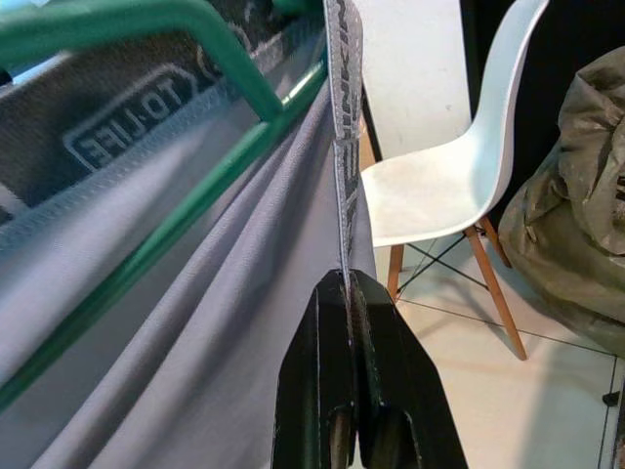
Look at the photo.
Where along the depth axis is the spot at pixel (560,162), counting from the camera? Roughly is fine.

76 centimetres

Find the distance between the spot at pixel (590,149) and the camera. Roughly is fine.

73 centimetres

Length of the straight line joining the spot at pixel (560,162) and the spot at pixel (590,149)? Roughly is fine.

5 centimetres

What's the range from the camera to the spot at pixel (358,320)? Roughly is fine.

8 centimetres

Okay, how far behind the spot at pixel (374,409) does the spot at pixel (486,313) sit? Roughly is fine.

93 centimetres

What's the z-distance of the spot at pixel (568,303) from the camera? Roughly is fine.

83 centimetres

